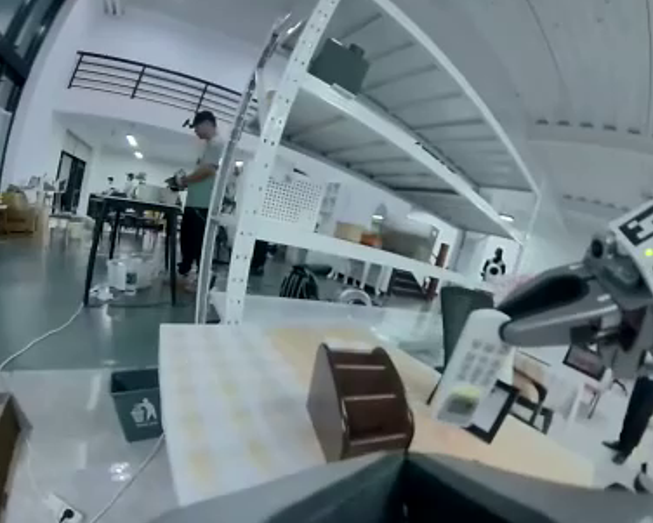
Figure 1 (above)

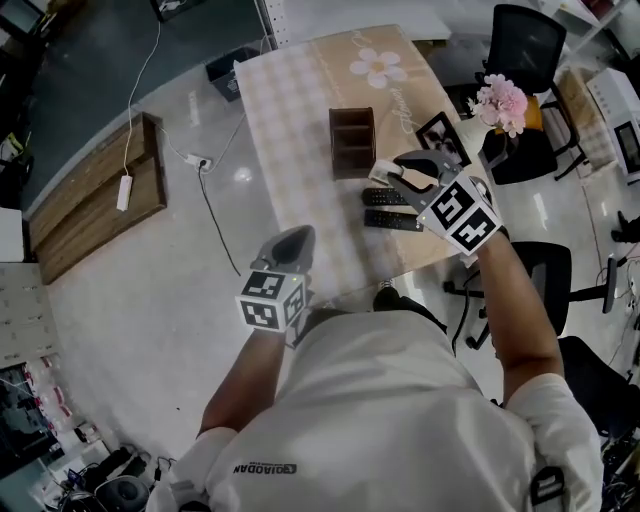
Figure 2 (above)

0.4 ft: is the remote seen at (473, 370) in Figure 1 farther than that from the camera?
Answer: yes
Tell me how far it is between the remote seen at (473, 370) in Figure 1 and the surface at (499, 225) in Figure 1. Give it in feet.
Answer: approx. 5.3 ft
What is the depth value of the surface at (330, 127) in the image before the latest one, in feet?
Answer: approx. 3.3 ft
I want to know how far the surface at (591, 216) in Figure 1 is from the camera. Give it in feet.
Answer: approx. 9.5 ft
